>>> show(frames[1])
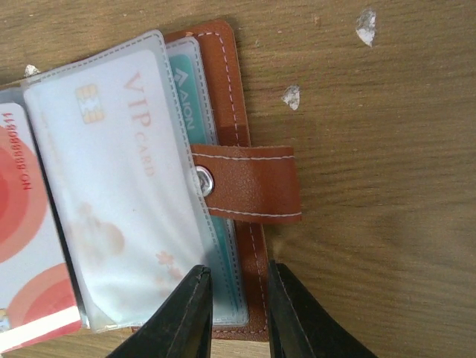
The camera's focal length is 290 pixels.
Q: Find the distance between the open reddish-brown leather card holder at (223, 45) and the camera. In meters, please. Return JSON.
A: {"value_m": 0.08}
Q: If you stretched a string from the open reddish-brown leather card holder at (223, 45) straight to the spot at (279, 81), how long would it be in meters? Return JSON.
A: {"value_m": 0.02}
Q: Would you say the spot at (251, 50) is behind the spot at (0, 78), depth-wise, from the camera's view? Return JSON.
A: {"value": false}
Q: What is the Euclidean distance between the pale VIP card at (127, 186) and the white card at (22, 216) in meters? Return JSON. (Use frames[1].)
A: {"value_m": 0.04}
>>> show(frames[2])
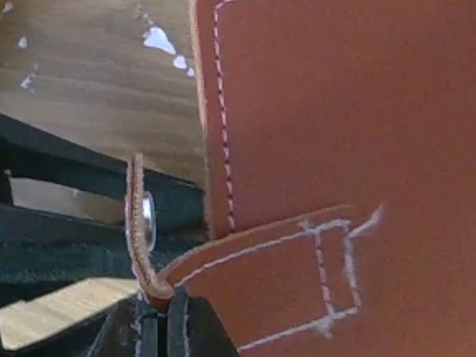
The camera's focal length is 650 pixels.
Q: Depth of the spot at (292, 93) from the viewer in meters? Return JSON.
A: {"value_m": 0.12}
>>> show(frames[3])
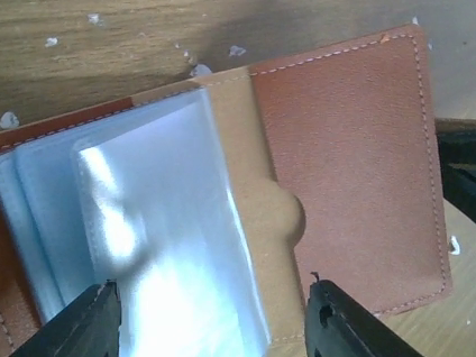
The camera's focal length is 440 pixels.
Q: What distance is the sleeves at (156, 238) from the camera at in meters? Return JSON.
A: {"value_m": 0.11}
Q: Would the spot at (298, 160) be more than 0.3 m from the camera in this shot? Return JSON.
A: {"value": false}
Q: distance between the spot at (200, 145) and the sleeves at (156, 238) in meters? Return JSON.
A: {"value_m": 0.03}
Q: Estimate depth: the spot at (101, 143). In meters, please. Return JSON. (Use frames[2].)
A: {"value_m": 0.23}
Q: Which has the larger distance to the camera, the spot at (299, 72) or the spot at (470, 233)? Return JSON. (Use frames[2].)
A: {"value": "spot at (470, 233)"}
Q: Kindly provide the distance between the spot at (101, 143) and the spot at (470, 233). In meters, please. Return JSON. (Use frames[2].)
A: {"value_m": 0.13}
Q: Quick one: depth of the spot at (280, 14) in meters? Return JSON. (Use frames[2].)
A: {"value_m": 0.12}
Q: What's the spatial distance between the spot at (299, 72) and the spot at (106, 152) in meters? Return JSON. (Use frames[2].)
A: {"value_m": 0.12}
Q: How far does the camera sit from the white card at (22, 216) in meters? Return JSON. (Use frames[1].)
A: {"value_m": 0.10}
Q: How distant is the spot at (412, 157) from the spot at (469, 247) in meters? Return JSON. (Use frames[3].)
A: {"value_m": 0.21}
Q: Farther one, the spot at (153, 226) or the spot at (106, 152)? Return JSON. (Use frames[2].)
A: {"value": "spot at (106, 152)"}
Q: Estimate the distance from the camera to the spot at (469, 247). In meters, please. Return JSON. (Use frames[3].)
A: {"value_m": 0.32}
